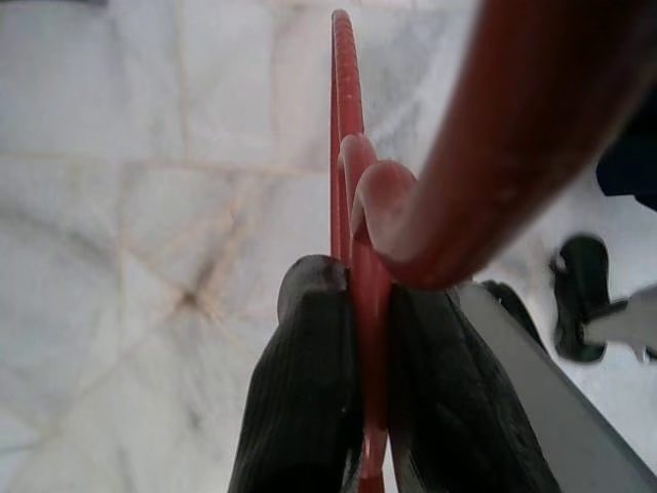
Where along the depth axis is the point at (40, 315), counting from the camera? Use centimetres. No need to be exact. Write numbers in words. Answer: seventy-five centimetres
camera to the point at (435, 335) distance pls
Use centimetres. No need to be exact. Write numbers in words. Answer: seven centimetres
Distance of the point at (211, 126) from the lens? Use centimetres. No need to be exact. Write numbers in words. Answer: sixty-six centimetres
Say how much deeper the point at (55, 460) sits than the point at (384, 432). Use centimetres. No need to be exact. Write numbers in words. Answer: seventy-one centimetres
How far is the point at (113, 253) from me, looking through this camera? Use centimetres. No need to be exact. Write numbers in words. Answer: seventy-one centimetres
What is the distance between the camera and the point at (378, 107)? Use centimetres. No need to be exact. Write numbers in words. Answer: sixty-four centimetres
